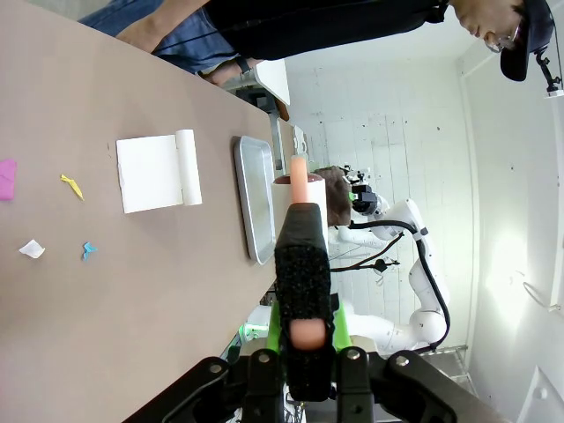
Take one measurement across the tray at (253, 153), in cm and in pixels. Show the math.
Physical size ≈ 36.3 cm
Edges: (251, 137), (265, 262)
Size in pixels = √((265 - 251)² + (262 - 137)²) = 126 px
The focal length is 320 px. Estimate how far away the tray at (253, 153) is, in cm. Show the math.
Distance from the camera = focal length · physical size / size in pixels = 320 · 36.3 / 126 = 92.2 cm
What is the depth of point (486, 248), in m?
2.929
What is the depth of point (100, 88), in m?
0.361
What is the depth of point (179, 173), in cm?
43.4
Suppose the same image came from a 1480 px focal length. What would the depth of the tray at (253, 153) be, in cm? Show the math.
Distance from the camera = focal length · physical size / size in pixels = 1480 · 36.3 / 126 = 426.4 cm
